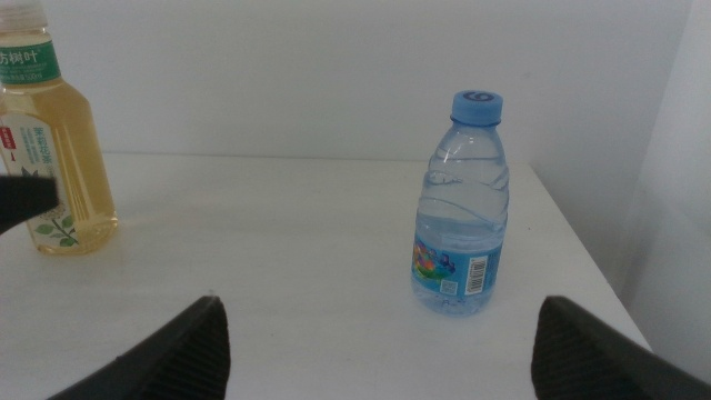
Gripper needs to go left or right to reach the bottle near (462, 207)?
right

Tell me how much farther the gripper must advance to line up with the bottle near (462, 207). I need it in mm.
217 mm

